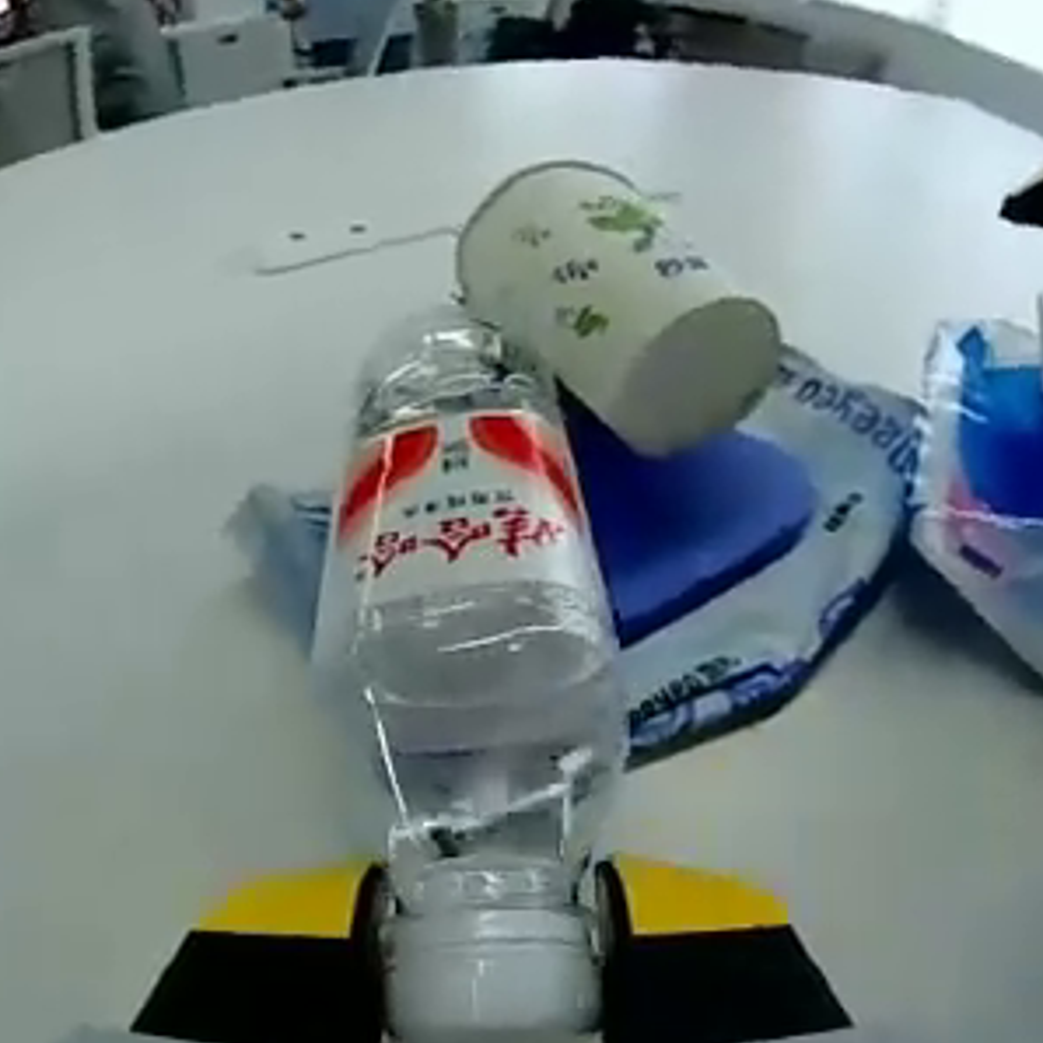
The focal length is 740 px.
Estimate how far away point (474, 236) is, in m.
0.203
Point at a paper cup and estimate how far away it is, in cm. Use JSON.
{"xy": [579, 267], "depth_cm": 18.1}
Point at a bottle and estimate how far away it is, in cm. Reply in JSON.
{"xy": [470, 645], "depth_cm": 11.3}
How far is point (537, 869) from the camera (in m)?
0.099
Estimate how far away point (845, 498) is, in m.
0.219
